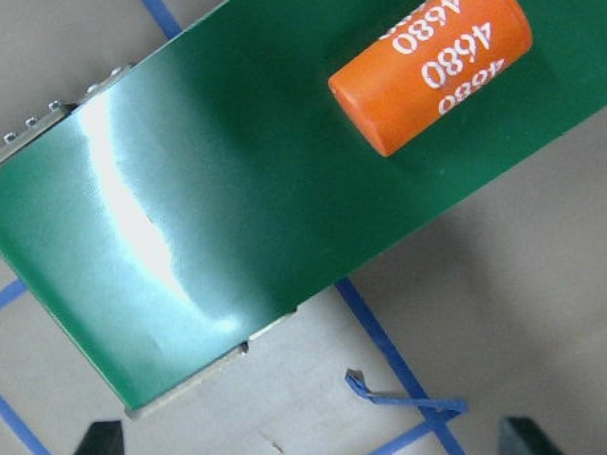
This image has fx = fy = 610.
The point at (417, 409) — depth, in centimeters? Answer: 43.4 centimeters
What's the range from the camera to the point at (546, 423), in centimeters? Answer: 44.6 centimeters
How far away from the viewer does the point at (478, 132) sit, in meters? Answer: 0.310 meters
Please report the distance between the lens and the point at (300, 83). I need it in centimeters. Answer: 29.7 centimeters
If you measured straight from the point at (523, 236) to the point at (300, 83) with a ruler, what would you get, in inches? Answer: 7.7 inches
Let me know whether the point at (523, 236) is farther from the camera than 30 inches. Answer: no
